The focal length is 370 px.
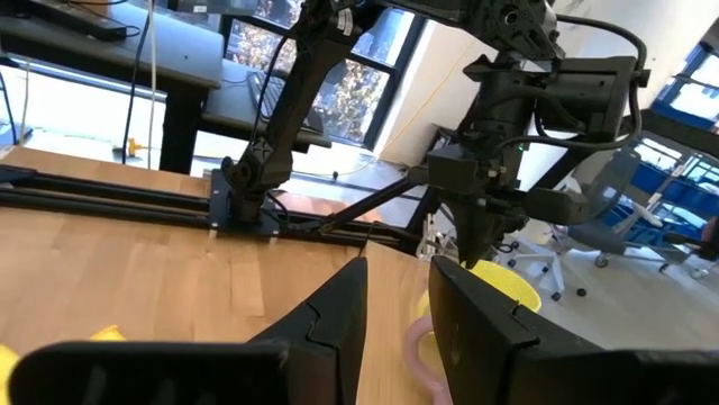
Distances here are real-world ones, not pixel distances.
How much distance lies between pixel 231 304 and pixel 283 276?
0.110m

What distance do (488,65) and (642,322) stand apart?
11.042 ft

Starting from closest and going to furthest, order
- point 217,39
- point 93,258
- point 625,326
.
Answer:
point 93,258, point 217,39, point 625,326

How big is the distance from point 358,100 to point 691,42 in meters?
2.544

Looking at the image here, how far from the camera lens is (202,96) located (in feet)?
2.898

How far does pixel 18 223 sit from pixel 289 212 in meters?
0.416

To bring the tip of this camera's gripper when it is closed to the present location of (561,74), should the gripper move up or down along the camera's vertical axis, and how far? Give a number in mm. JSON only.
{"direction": "up", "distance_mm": 143}

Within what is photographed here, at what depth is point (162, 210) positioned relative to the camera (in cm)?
62.4

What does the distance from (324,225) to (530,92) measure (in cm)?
48.4

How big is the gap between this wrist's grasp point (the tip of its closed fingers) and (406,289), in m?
0.372

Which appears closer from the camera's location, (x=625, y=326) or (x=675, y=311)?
(x=625, y=326)

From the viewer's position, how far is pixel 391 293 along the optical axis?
45.1 cm

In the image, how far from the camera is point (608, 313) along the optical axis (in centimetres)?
275.7

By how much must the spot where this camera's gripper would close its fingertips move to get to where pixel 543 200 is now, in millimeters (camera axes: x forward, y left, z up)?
(220, -154, 24)

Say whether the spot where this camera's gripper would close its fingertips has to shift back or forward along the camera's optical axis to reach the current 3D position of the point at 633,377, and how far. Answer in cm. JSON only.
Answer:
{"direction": "back", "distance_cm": 7.5}

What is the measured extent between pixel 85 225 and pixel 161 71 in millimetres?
441

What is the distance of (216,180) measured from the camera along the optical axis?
2.434 ft

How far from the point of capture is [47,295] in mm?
436

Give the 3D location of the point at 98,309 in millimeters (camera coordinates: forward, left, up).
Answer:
(445, 327, -129)

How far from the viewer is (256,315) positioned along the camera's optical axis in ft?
1.736

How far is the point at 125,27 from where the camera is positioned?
87.6cm

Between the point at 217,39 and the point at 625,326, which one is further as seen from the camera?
the point at 625,326

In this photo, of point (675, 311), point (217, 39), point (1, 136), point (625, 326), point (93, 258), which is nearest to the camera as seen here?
point (93, 258)

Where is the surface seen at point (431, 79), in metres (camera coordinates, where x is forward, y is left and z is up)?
(3.211, -0.611, 1.118)

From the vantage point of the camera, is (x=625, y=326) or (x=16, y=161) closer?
(x=16, y=161)

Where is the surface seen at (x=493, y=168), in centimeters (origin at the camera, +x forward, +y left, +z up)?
(33.9, -12.2, 3.5)

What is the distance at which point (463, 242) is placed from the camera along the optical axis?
397 millimetres
